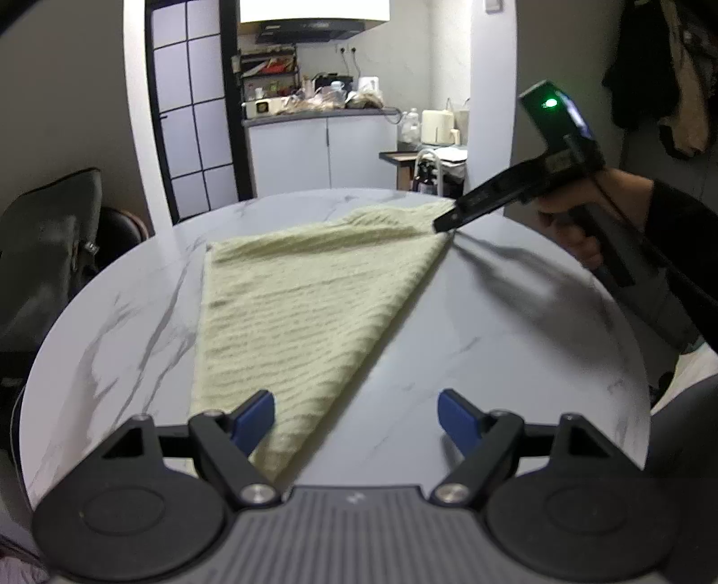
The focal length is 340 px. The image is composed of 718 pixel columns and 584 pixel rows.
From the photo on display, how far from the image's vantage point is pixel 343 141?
191.9 centimetres

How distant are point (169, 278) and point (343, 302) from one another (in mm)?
186

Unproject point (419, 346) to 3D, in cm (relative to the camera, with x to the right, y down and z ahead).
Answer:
(4.0, 1.8, 20.7)

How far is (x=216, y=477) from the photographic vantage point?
0.226 ft

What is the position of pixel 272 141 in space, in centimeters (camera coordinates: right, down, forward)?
(-50.6, -105.9, 176.1)

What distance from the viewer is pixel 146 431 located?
0.078 m

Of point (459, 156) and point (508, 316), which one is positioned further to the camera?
point (459, 156)

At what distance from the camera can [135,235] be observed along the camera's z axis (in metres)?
0.599

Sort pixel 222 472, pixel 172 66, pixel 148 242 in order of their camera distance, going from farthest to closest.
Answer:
pixel 172 66 > pixel 148 242 > pixel 222 472

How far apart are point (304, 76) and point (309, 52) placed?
239mm

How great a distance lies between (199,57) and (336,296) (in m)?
2.547

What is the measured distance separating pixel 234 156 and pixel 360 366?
8.184ft

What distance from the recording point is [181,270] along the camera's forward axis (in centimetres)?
30.6

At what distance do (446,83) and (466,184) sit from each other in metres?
1.549

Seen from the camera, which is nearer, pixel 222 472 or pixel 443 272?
pixel 222 472

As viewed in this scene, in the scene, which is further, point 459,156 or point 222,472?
point 459,156

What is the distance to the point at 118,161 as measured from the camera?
588 millimetres

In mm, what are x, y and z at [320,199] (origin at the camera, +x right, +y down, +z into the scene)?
(-52, -175, 468)

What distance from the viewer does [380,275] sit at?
276 mm

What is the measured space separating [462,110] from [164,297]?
2.471 meters

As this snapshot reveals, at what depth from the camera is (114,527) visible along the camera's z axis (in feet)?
0.131

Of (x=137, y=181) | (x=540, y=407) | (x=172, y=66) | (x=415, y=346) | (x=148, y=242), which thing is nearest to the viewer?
(x=540, y=407)

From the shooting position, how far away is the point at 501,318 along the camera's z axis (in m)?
0.228
